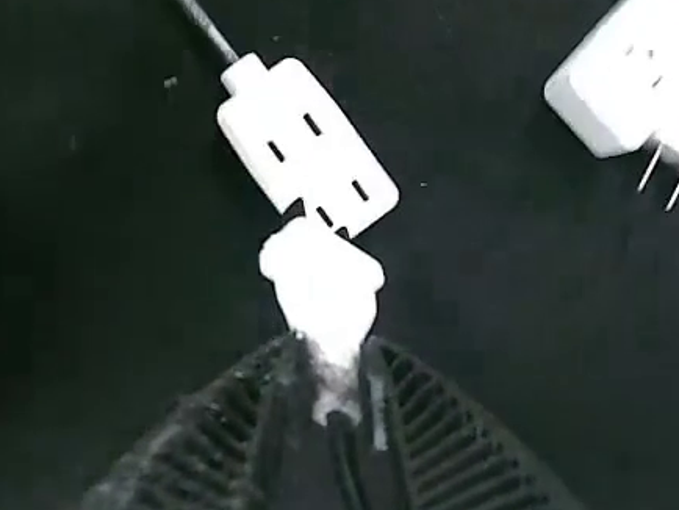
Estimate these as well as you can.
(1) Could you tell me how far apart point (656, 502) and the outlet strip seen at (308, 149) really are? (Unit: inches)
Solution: about 7 inches
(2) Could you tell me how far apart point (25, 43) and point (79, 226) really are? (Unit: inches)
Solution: about 2 inches
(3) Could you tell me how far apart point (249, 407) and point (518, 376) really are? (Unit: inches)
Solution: about 5 inches
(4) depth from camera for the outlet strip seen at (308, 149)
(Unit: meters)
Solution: about 0.19 meters
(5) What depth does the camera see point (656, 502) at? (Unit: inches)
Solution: about 9 inches
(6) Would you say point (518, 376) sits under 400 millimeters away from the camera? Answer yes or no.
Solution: yes
